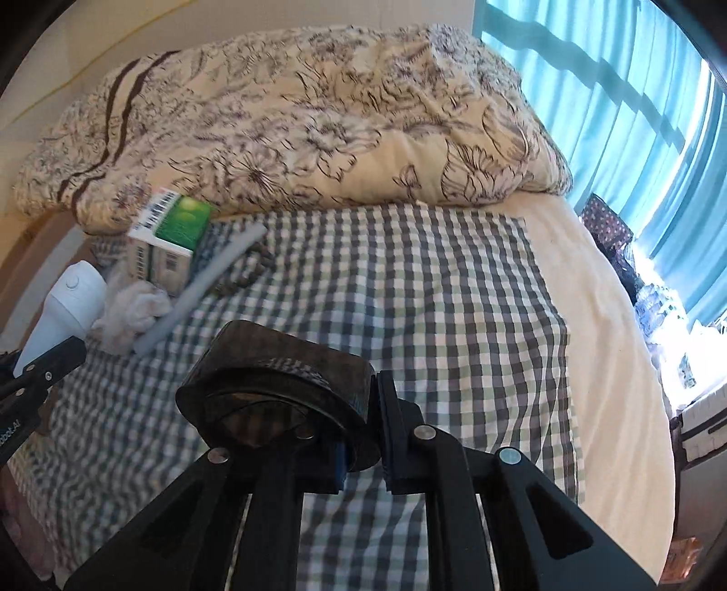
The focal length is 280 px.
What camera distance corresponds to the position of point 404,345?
0.238m

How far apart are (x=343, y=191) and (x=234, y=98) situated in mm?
370

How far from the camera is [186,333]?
9.68 inches

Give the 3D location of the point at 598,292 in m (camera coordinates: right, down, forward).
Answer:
(0.299, -0.016, 0.262)

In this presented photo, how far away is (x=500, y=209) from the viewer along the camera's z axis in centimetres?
33.7

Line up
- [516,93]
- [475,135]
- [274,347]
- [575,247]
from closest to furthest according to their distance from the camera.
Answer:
1. [274,347]
2. [475,135]
3. [575,247]
4. [516,93]

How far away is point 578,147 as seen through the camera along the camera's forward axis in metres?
0.921

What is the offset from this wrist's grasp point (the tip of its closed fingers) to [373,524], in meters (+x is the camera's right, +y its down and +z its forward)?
(0.006, 0.111, 0.017)

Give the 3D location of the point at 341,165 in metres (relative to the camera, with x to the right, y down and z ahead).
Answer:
(-0.026, -0.171, 0.314)

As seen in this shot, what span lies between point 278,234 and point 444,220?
0.664ft

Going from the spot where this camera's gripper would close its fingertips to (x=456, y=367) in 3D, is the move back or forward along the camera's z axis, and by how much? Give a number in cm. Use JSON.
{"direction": "forward", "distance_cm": 9.2}

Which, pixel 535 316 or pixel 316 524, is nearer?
pixel 316 524

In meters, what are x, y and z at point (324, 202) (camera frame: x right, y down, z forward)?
(-0.049, -0.132, 0.341)

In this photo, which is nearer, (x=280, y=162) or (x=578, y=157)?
(x=280, y=162)

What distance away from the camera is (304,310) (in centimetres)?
26.0

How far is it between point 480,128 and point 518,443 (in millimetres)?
349

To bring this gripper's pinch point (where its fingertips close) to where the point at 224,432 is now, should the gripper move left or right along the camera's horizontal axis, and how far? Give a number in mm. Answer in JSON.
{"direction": "left", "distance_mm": 56}

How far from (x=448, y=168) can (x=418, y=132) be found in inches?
2.43

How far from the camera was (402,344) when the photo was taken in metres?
0.239

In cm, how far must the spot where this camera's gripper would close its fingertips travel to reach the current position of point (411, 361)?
10.9

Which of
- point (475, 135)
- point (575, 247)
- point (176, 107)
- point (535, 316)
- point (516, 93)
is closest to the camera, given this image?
point (535, 316)

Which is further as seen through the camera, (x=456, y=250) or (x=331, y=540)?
(x=456, y=250)

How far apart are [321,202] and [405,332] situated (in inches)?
8.02

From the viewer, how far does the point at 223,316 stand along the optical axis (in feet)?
0.851

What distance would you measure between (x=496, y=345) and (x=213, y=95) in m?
0.707

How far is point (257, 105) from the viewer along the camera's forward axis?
0.395 m

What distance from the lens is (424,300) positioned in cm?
26.1
